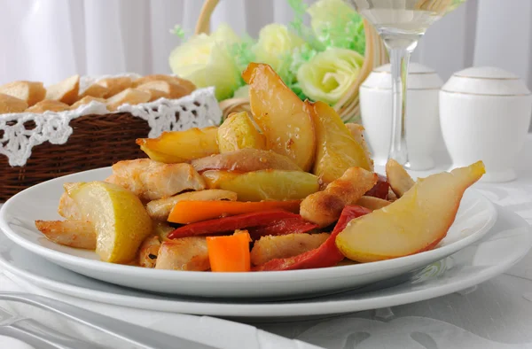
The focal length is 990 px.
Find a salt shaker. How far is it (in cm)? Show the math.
Pixel: (485, 120)
Edges: (478, 67), (494, 181)
Apparent size = √((494 - 478)² + (181 - 67)²) = 115 px
Actual size ≈ 7.9 cm
Distance = focal length · actual size / apparent size = 990 · 7.9 / 115 = 68.0 cm
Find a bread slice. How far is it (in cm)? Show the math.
Pixel: (128, 98)
Edges: (107, 104), (149, 93)
Apparent size = √((149 - 107)² + (104 - 93)²) = 43 px
Actual size ≈ 3.0 cm
Distance = focal length · actual size / apparent size = 990 · 3.0 / 43 = 69.1 cm
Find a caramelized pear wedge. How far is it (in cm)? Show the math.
Pixel: (409, 218)
Edges: (347, 257), (483, 172)
Apparent size = √((483 - 347)² + (257 - 172)²) = 160 px
Actual size ≈ 7.0 cm
Distance = focal length · actual size / apparent size = 990 · 7.0 / 160 = 43.3 cm
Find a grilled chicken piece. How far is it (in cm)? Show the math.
Pixel: (155, 178)
Edges: (108, 177), (204, 182)
Apparent size = √((204 - 108)² + (182 - 177)²) = 96 px
Actual size ≈ 4.4 cm
Distance = focal length · actual size / apparent size = 990 · 4.4 / 96 = 45.4 cm
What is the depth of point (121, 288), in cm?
42.0
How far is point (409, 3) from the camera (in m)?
0.611
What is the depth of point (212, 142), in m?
0.489
